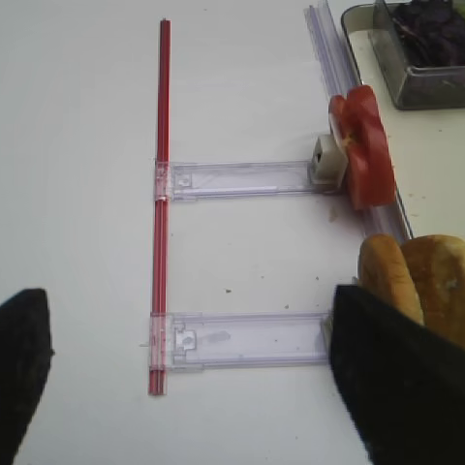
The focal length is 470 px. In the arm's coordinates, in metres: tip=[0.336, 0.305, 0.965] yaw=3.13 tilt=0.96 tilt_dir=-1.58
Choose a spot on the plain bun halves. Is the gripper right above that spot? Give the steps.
Plain bun halves: at (434, 292)
Going straight down, the gripper lands at: (191, 442)
Gap right in the image ≈ 0.142 m
Gap up in the image ≈ 0.068 m
Image right, in the arm's axes = (cos(yaw), sin(yaw)) = (cos(3.13), sin(3.13)) = (-1.000, 0.012)
Image up, in the arm's axes = (-sin(yaw), cos(yaw)) = (-0.012, -1.000)
Move = gap right × image right + gap up × image up = 0.142 × (-1.000, 0.012) + 0.068 × (-0.012, -1.000) = (-0.143, -0.066) m
New position = tip + move = (0.336, 0.305) + (-0.143, -0.066) = (0.193, 0.239) m
Distance to move = √((-0.143)² + (-0.066)²) = 0.157 m
Lined up (within 0.02 m)? 0.157 ≥ 0.02, so no
